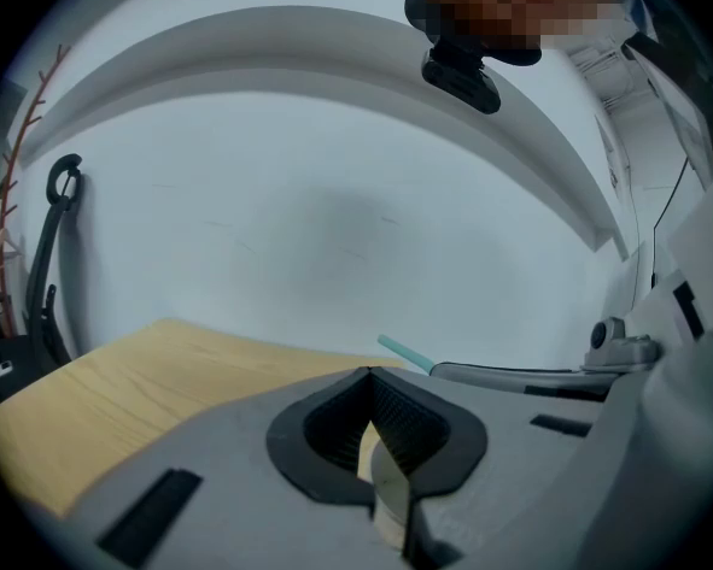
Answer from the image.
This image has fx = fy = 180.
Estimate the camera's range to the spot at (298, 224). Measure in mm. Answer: Around 363 millimetres.
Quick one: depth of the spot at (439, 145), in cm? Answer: About 37 centimetres from the camera.
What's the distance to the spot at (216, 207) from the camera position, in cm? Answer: 33 centimetres.
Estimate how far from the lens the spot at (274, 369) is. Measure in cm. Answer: Around 31 centimetres.
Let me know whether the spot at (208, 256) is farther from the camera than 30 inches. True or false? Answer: false
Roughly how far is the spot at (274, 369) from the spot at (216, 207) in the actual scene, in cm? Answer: Around 36 centimetres.
